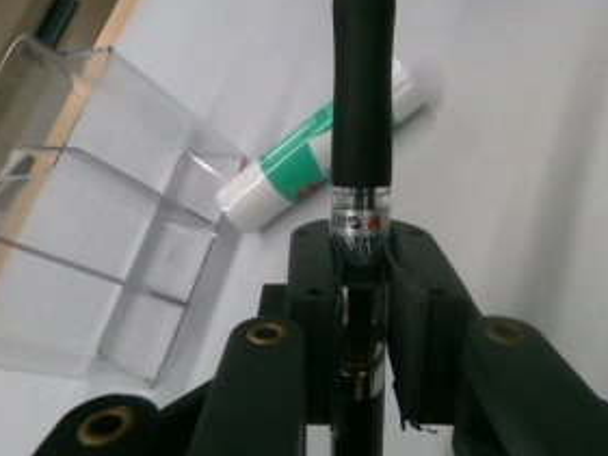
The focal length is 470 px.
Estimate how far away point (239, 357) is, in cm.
6.5
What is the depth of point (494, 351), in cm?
6.6
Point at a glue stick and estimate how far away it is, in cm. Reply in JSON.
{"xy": [278, 180], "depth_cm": 20.0}
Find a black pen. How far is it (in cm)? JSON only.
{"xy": [355, 18], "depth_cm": 7.5}
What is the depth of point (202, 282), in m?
0.234
